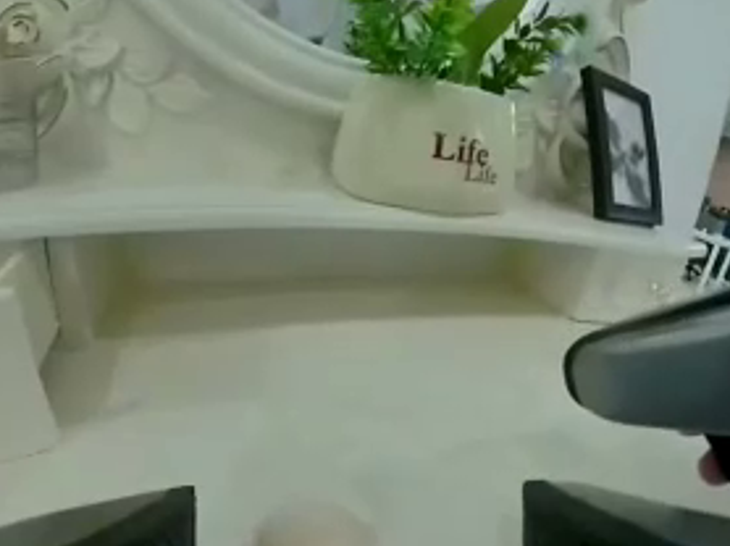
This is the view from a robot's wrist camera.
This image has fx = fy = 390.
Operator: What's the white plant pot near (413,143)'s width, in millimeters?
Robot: 76 millimeters
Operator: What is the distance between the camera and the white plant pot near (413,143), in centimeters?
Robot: 21.9 centimeters
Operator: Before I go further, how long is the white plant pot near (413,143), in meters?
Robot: 0.117 meters
